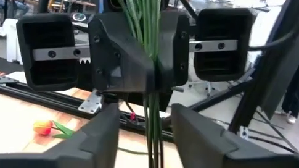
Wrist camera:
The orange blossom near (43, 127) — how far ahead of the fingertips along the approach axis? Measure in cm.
That'd be 30.4 cm.
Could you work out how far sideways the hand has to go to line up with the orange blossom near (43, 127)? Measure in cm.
From here, 21.1 cm left.
